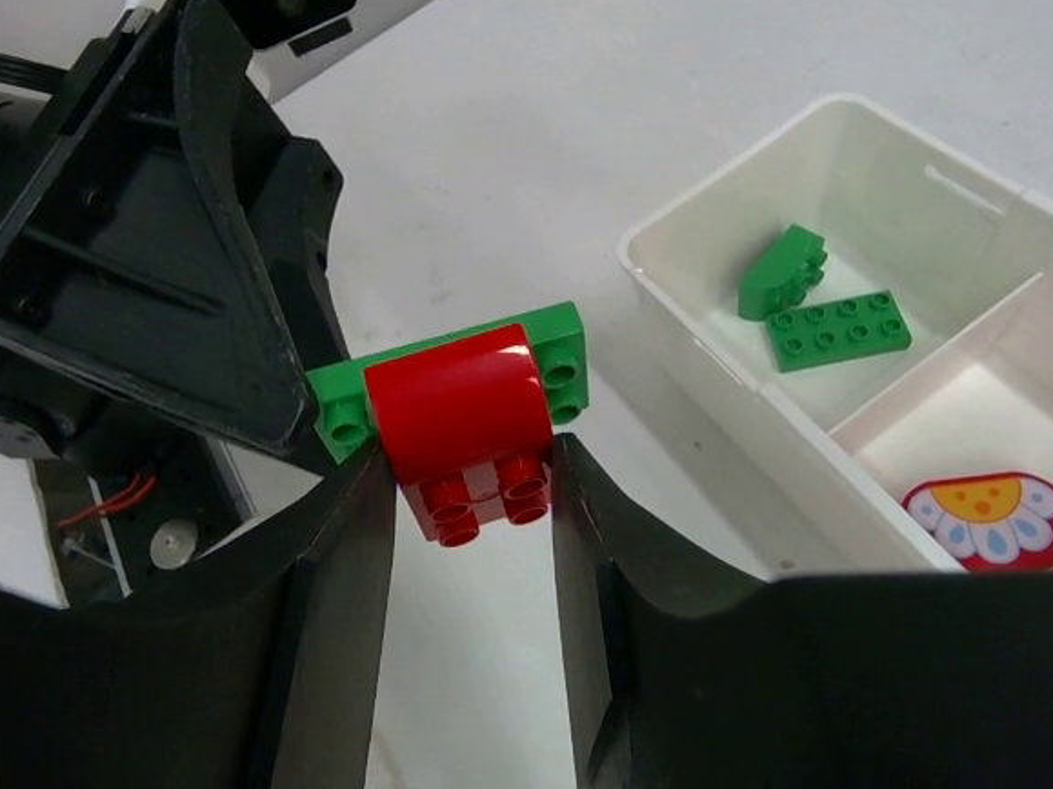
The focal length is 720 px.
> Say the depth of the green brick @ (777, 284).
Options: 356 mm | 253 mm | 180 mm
356 mm
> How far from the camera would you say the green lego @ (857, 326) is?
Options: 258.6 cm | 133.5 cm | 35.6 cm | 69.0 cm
35.6 cm
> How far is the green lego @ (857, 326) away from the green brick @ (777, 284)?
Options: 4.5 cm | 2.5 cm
4.5 cm
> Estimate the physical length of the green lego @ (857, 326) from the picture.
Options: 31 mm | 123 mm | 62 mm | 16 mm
62 mm
